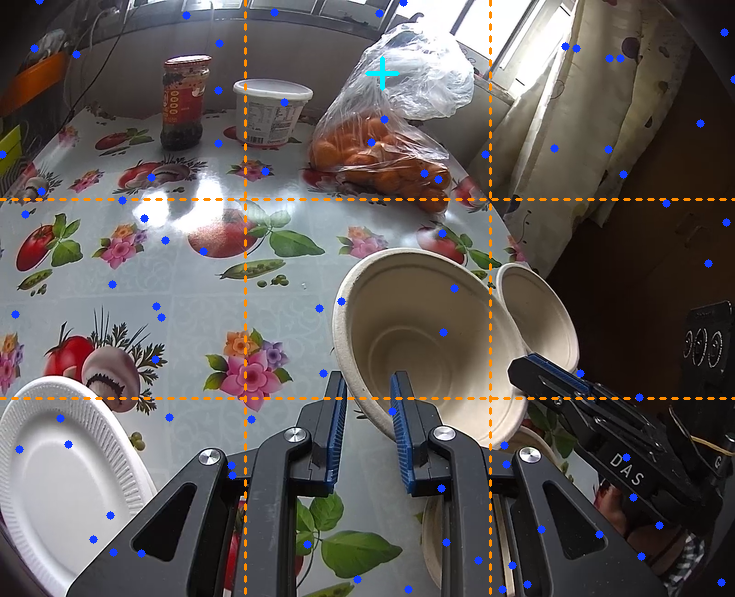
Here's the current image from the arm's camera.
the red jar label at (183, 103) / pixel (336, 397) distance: 0.391 m.
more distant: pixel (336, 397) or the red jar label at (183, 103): The red jar label at (183, 103).
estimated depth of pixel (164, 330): 0.164 m.
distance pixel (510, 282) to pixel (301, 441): 0.272 m.
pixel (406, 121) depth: 0.326 m.
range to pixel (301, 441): 0.076 m.
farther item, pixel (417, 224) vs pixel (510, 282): Pixel (417, 224).
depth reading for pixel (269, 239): 0.244 m.
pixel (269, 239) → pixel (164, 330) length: 0.125 m.
